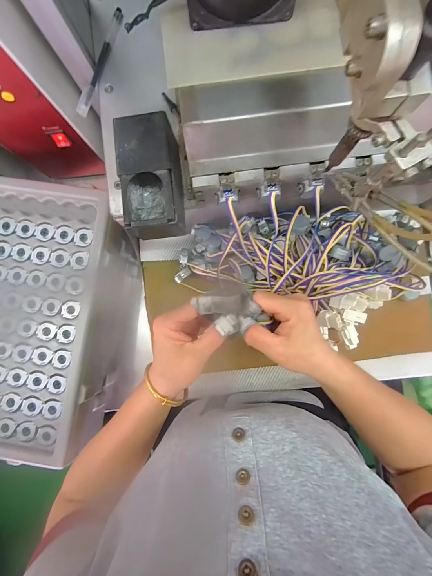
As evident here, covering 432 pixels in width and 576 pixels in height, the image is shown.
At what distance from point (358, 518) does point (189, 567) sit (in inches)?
4.67

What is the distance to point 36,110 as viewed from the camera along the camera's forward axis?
0.328m

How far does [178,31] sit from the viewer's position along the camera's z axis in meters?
0.246

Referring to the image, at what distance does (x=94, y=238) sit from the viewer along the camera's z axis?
1.244 feet

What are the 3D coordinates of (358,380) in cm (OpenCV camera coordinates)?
(14.2, 9.2, 26.4)

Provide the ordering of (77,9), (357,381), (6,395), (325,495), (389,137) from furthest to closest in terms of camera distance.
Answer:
(6,395) → (77,9) → (357,381) → (325,495) → (389,137)

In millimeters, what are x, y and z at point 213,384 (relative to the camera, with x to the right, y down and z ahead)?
(-4, 157, 431)

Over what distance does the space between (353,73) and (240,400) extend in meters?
0.395

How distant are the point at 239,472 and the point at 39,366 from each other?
317 millimetres

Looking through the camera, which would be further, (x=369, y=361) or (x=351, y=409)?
(x=369, y=361)

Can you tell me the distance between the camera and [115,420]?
0.299 metres

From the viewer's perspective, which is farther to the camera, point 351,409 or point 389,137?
point 351,409

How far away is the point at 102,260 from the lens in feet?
1.251

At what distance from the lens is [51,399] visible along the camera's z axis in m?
0.379

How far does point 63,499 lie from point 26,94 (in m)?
0.461

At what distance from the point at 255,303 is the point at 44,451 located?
37.1cm

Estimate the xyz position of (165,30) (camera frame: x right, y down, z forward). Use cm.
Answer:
(-4.7, -23.9, 24.6)

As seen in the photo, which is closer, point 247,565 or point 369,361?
point 247,565

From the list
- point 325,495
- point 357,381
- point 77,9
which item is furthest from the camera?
point 77,9

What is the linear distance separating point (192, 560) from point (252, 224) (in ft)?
1.102

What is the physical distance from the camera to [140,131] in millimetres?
267

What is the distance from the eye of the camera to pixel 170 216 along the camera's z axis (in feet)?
0.854

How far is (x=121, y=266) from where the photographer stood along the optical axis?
1.442 feet
